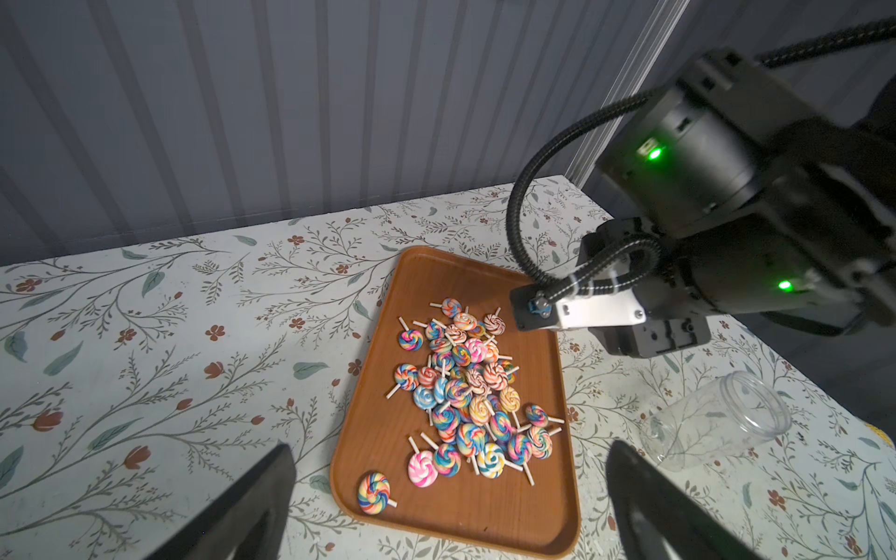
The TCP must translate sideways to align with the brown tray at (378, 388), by 7.0 cm left.
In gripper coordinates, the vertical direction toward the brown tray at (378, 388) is down.
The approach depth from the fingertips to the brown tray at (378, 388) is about 17.2 cm.
